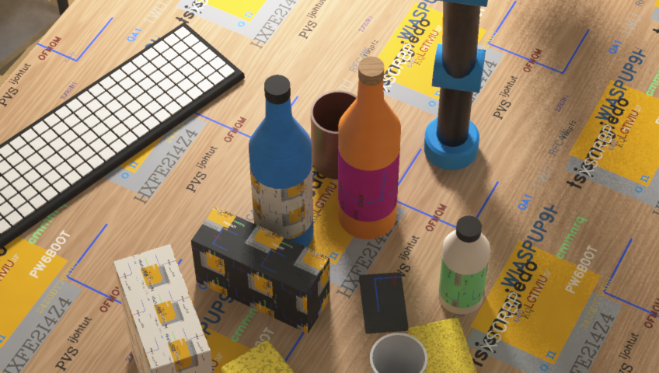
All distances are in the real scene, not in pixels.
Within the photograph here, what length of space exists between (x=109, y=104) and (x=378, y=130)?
0.452 m

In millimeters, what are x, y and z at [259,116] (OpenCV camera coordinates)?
(-95, -96, 2164)

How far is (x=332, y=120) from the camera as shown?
2108 millimetres

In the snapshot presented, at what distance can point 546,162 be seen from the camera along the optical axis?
211.7 centimetres

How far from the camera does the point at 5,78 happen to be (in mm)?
3034

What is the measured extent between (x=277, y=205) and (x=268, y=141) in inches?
4.25

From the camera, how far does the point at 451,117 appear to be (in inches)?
80.28

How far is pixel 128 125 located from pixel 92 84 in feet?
0.305

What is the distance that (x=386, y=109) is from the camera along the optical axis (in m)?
1.880

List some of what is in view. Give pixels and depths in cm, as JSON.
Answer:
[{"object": "bottle", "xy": [464, 267], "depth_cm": 189.3}]

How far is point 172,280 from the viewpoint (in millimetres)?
1772

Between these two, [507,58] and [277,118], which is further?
[507,58]

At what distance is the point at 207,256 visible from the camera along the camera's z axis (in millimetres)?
1941

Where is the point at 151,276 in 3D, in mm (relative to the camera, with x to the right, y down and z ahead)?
(-199, 100, 1775)

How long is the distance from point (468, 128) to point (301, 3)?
35.8 cm

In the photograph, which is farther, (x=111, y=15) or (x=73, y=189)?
(x=111, y=15)

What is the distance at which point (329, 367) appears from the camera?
193.6cm
